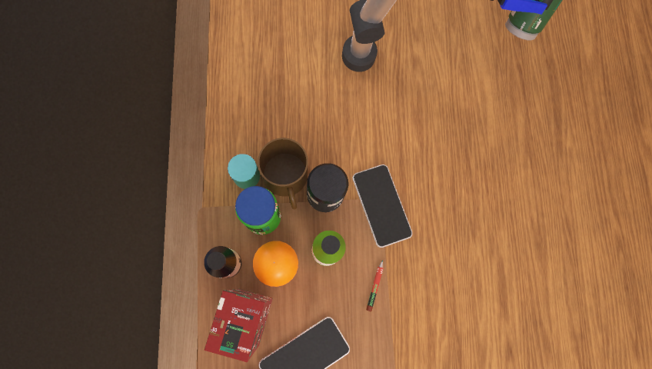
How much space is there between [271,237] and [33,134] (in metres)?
0.52

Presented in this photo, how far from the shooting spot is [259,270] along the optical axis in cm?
81.8

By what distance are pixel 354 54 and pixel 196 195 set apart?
107.1cm

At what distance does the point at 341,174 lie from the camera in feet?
2.68

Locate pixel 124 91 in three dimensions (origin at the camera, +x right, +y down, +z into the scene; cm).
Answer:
(-60.5, -28.0, 137.7)

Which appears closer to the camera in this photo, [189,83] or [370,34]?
[370,34]

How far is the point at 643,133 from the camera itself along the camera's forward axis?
0.98 m

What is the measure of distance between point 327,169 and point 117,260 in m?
0.82

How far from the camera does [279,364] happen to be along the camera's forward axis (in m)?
0.84

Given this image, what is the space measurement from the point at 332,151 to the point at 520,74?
0.44 m

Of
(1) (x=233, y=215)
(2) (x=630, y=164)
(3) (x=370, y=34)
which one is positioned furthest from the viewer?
(2) (x=630, y=164)

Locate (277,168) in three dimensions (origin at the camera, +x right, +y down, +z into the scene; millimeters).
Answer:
(-98, -32, 922)

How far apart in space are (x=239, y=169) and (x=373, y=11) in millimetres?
369

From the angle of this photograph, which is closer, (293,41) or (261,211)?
(261,211)

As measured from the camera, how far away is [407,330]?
2.869ft

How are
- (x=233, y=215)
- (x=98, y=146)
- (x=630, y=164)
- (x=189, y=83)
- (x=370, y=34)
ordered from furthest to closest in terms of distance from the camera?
(x=189, y=83) > (x=98, y=146) > (x=630, y=164) > (x=233, y=215) > (x=370, y=34)

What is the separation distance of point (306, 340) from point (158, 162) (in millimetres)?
1093

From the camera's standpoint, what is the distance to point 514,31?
2.999 feet

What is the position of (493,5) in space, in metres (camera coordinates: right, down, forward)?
(0.376, -0.400, 1.028)

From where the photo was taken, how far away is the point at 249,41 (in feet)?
3.23

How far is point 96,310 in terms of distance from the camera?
1180 mm

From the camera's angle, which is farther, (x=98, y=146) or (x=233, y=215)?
(x=98, y=146)

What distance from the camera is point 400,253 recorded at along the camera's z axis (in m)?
0.90
